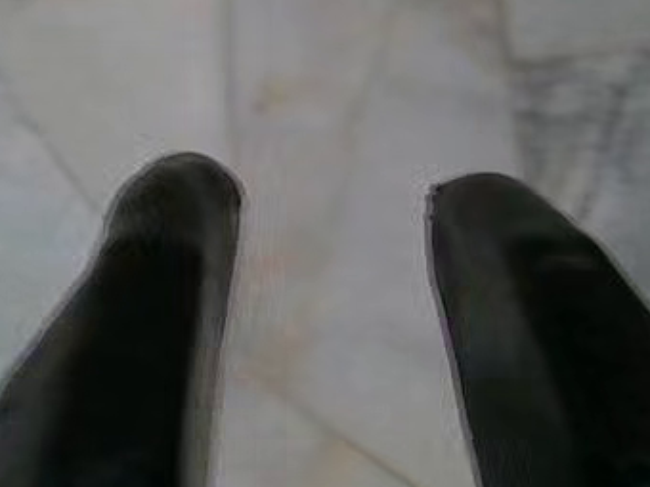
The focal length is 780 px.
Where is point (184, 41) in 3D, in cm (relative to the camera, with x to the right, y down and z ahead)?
(-12.1, -17.4, 63.9)

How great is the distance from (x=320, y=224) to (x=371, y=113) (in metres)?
0.106

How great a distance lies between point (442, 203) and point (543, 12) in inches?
25.23

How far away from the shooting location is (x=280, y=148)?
2.148 feet

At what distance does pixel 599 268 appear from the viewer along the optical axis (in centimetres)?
7.8

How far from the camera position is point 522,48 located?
0.683 meters

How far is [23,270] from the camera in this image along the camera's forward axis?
627mm

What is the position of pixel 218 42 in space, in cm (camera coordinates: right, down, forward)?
(-9.2, -17.3, 64.3)

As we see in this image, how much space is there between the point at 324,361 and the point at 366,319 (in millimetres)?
50

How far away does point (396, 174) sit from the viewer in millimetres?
670

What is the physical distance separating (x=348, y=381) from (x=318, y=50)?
11.20 inches

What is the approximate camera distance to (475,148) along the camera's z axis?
680 mm

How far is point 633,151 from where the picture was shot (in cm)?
71.3

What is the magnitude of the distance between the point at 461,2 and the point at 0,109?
0.407m

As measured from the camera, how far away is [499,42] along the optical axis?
0.678m

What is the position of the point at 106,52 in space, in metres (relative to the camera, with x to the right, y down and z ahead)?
(-0.186, -0.162, 0.630)

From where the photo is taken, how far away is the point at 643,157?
716mm

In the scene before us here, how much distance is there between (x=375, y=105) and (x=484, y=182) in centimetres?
57.1
